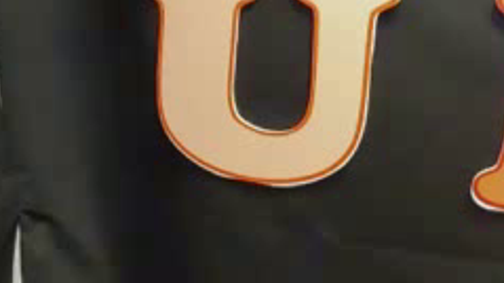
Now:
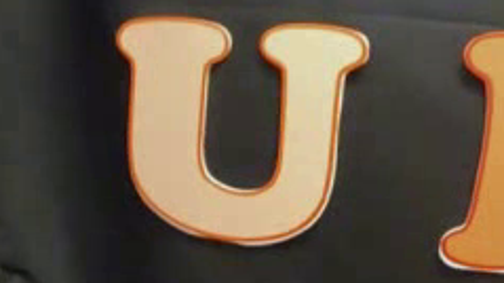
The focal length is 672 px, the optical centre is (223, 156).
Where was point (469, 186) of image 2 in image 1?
[501, 127]
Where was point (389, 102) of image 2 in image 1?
[420, 43]
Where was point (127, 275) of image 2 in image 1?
[154, 218]
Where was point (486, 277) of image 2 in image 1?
out of view
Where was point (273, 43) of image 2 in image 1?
out of view
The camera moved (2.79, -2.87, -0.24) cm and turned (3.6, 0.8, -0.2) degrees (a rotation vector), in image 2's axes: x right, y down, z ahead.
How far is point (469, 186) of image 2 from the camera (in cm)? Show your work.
Same point in image 1: (501, 127)
Lens distortion: too large to triangulate
Depth by eye ≈ 75.6 cm
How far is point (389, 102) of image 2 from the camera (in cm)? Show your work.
Same point in image 1: (420, 43)
Lens distortion: too large to triangulate
Depth by eye ≈ 77.6 cm
